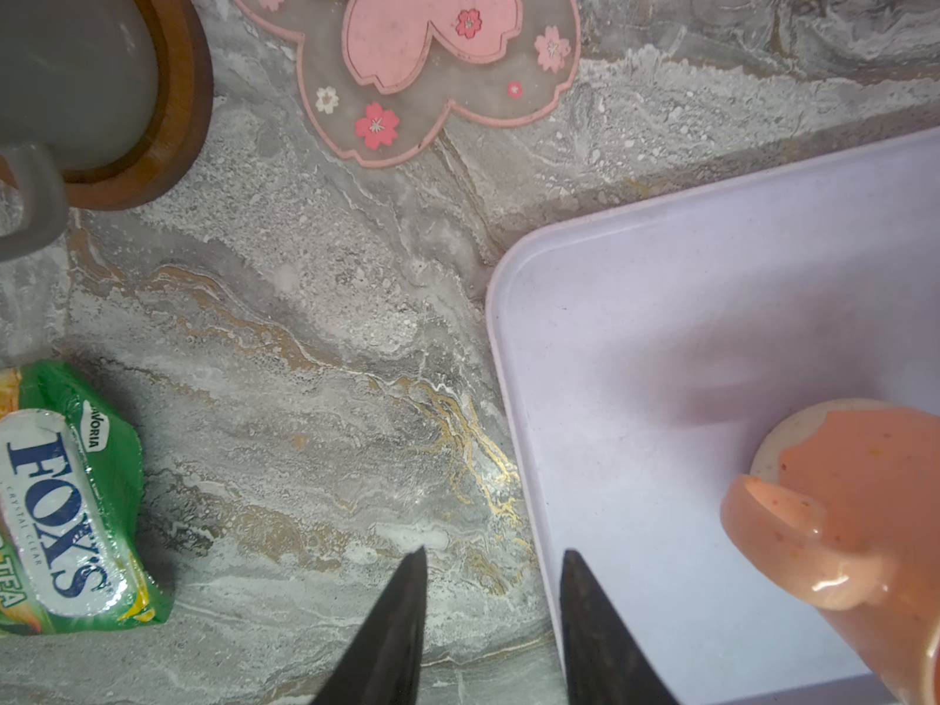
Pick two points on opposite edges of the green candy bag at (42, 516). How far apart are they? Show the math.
True size ≈ 12.4 cm
Edges: (29, 364), (52, 633)
Apparent size = √((52 - 29)² + (633 - 364)²) = 270 px
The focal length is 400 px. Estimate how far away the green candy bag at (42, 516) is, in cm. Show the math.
Distance from the camera = focal length × true size / apparent size = 400 × 12.4 / 270 = 18.4 cm
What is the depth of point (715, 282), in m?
0.18
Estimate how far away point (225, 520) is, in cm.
20.6
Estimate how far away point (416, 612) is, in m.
0.08
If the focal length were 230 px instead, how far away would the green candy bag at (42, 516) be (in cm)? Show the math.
Distance from the camera = focal length × true size / apparent size = 230 × 12.4 / 270 = 10.6 cm
